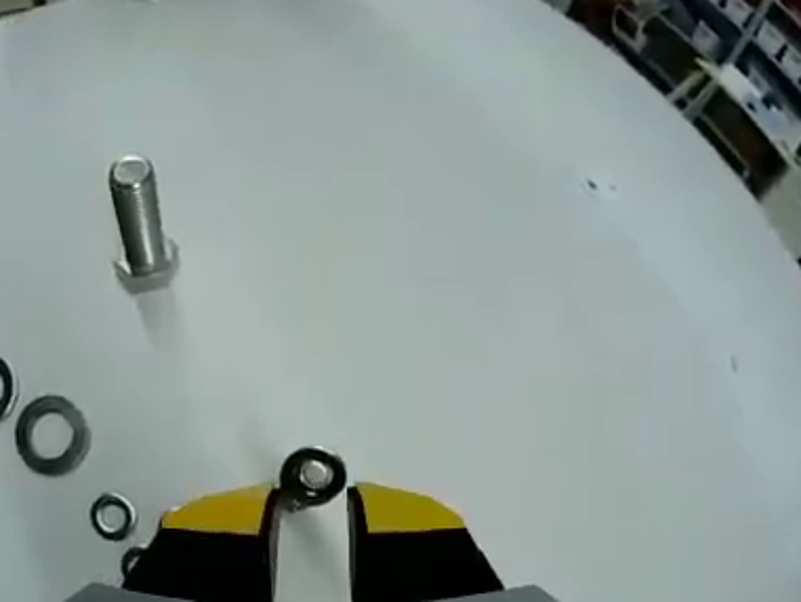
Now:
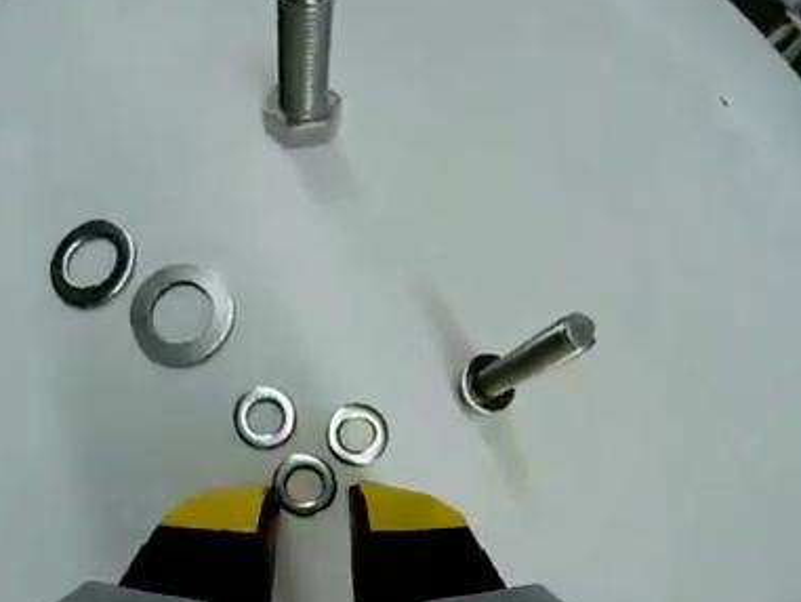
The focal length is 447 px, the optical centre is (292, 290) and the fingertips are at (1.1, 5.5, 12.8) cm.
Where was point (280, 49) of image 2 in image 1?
[119, 218]
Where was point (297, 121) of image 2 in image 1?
[140, 272]
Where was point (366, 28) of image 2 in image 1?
[241, 136]
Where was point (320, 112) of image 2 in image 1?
[159, 264]
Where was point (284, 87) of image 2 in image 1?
[128, 245]
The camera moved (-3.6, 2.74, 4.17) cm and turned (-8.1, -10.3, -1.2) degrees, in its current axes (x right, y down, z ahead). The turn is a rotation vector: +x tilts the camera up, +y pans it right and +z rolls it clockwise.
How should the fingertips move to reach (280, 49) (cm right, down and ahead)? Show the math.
Match in image 1: (119, 218)
Lens distortion: too large to triangulate
Depth by eye ~ 14.5 cm
Right of the camera ~ -0.4 cm
Down from the camera ~ -8.7 cm
From the fingertips = (right, down, depth) - fingertips = (-0.4, -8.7, 14.5) - (1.1, 5.5, 12.8) = (-1.5, -14.2, 1.7) cm
Is that point where the fingertips would close? no
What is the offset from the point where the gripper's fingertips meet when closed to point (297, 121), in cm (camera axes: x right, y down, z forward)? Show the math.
Match in image 1: (140, 272)
Lens distortion: too large to triangulate
Depth by eye ~ 17.0 cm
Right of the camera ~ 0.2 cm
Down from the camera ~ -6.8 cm
From the fingertips = (right, down, depth) - fingertips = (0.2, -6.8, 17.0) - (1.1, 5.5, 12.8) = (-0.9, -12.3, 4.2) cm
Is that point where the fingertips would close? no
